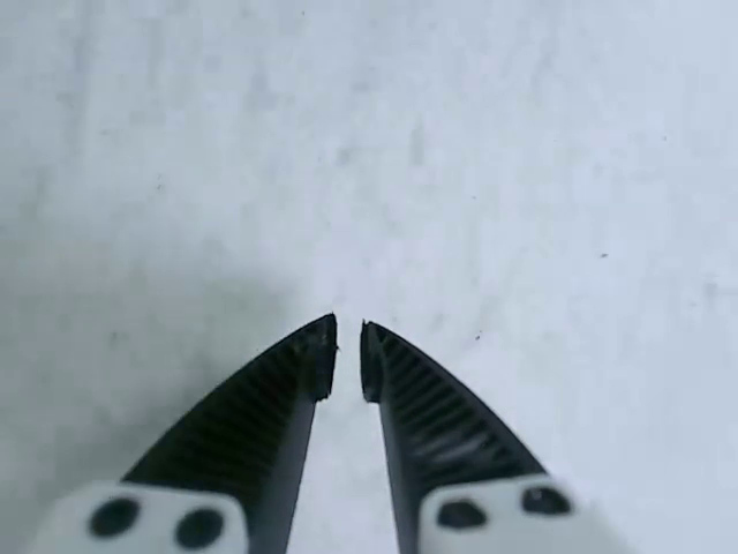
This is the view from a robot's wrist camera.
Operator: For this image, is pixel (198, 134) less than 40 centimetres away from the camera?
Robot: yes
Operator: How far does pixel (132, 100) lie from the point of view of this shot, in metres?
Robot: 0.156 metres
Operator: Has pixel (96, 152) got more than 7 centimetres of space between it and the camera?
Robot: yes
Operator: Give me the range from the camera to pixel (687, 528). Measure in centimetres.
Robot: 19.8 centimetres
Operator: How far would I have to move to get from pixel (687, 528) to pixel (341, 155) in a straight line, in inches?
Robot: 7.5 inches
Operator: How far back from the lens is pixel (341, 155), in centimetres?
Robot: 17.8 centimetres
